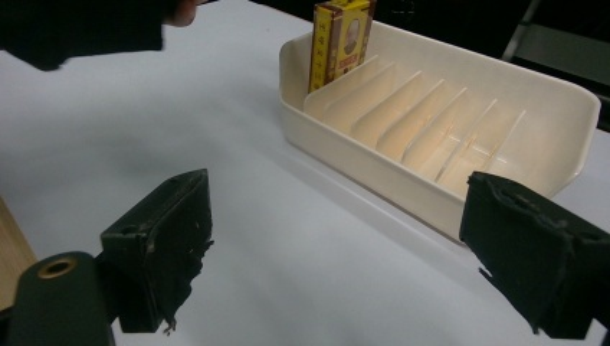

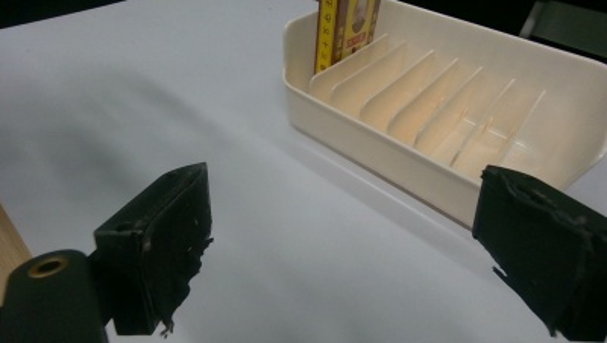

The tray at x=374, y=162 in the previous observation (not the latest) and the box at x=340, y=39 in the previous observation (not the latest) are 116mm apart.
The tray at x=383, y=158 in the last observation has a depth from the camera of 257mm.
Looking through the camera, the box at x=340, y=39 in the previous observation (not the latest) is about 278mm away.
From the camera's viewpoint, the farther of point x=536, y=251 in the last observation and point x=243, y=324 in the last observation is point x=243, y=324 in the last observation.
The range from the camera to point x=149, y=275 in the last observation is 65mm.
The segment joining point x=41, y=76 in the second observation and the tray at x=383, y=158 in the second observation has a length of 387mm.
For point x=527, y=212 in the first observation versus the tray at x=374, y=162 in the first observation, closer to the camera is point x=527, y=212 in the first observation.
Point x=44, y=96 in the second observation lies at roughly 347mm from the camera.
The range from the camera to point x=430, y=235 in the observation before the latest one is 251mm.
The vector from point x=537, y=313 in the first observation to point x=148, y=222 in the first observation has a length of 84mm.
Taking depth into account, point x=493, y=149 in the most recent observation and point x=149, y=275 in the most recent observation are 316mm apart.
